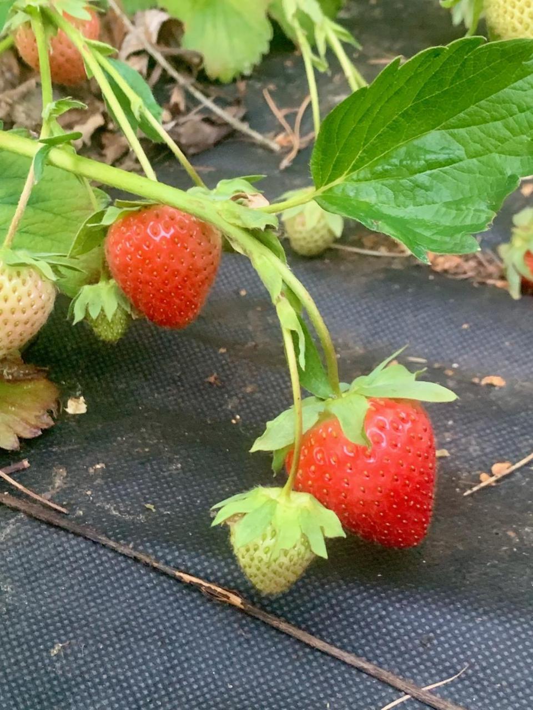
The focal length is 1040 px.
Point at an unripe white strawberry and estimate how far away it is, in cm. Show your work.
Location: (271, 565)
Edge pixels: (235, 555), (307, 567)
Apparent size = √((307 - 235)² + (567 - 555)²) = 73 px
Actual size ≈ 1.5 cm
Depth = focal length · actual size / apparent size = 1040 · 1.5 / 73 = 21.4 cm
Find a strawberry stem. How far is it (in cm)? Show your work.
Location: (104, 87)
Edge pixels: (50, 8), (156, 179)
Apparent size = √((156 - 50)² + (179 - 8)²) = 201 px
Actual size ≈ 4.8 cm
Depth = focal length · actual size / apparent size = 1040 · 4.8 / 201 = 24.8 cm
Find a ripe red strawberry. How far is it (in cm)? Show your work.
Location: (373, 473)
Edge pixels: (315, 425), (429, 518)
Apparent size = √((429 - 315)² + (518 - 425)²) = 147 px
Actual size ≈ 3.2 cm
Depth = focal length · actual size / apparent size = 1040 · 3.2 / 147 = 22.6 cm
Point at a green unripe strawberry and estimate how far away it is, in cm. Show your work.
Location: (276, 534)
Edge pixels: (212, 523), (345, 536)
Apparent size = √((345 - 212)² + (536 - 523)²) = 134 px
Actual size ≈ 2.7 cm
Depth = focal length · actual size / apparent size = 1040 · 2.7 / 134 = 21.0 cm
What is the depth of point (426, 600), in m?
0.23
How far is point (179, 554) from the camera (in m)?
0.24
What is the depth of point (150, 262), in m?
0.24
